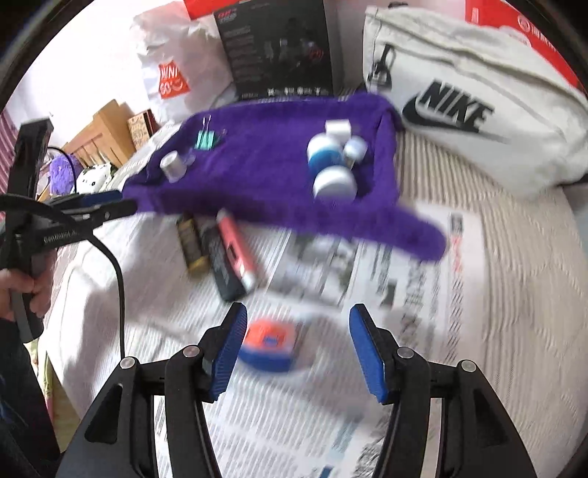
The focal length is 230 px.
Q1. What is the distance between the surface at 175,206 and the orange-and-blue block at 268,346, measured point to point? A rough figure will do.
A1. ~0.19 m

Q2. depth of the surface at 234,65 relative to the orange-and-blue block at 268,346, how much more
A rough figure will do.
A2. ~0.20 m

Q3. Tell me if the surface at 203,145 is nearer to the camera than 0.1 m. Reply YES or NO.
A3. NO

